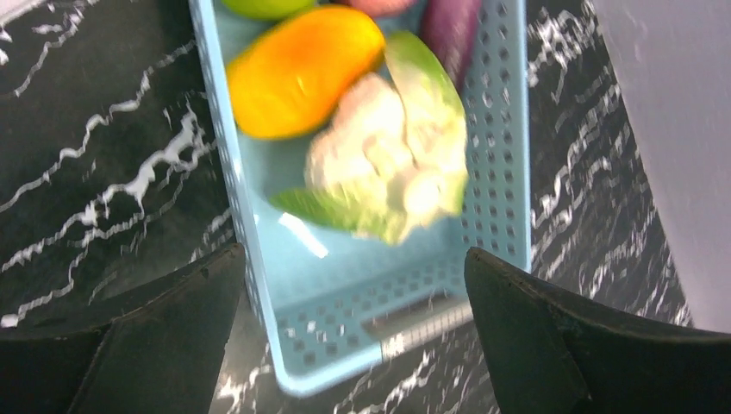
**Question:** Would a 4.3 centimetres advance of the TCP along its approach vector fall short of the white-green cauliflower at (x=388, y=164)? Write 1 for yes and 0 for no.
**Answer:** 1

**Question:** can u tell if the white-green cauliflower at (x=388, y=164) is left or right of gripper
**Answer:** I'd say right.

